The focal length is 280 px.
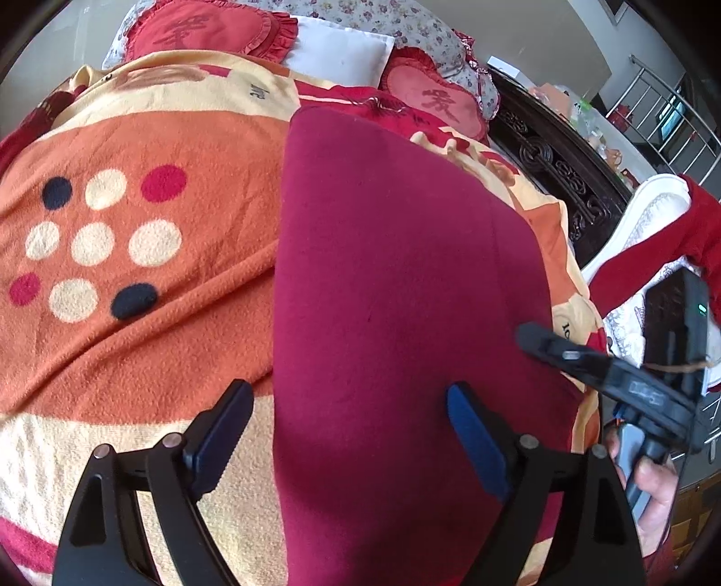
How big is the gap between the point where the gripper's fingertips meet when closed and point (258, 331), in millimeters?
58

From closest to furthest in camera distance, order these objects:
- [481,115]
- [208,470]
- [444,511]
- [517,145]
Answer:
1. [208,470]
2. [444,511]
3. [481,115]
4. [517,145]

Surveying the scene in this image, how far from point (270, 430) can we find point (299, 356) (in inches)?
2.19

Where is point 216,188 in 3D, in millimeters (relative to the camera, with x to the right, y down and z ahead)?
(-86, -77, 152)

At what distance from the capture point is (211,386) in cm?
12.5

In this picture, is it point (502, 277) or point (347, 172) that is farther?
point (502, 277)

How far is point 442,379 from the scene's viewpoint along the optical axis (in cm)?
11.5

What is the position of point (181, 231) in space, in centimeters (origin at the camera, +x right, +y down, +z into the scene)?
(-10.3, -4.7, 14.3)

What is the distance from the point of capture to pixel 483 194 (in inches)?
6.51

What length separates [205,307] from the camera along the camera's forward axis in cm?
14.1

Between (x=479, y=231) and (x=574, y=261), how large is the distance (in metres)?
0.494

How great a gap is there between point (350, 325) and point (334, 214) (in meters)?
0.050

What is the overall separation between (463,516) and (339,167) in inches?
7.36

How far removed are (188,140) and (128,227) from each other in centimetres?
7.7

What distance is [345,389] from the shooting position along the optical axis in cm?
10.1

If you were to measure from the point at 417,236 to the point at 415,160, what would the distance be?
0.060m

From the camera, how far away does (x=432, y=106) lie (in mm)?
601

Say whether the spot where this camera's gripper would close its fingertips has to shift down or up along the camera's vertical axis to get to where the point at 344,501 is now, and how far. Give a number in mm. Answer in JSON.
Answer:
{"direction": "down", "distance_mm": 42}

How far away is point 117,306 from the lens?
117 mm

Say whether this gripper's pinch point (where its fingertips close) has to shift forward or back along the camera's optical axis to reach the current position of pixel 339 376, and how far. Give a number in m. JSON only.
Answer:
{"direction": "back", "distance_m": 0.028}

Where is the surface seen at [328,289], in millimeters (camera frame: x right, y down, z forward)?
(-8, -7, 109)

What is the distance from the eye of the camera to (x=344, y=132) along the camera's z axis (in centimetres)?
13.6

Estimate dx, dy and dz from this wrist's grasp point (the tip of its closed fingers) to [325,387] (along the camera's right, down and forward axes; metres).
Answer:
(-0.009, -0.005, -0.029)

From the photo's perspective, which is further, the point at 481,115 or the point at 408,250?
the point at 481,115

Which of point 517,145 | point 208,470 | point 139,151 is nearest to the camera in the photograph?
point 208,470

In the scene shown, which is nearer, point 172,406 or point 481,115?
point 172,406

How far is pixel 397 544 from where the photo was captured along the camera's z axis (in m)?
0.090
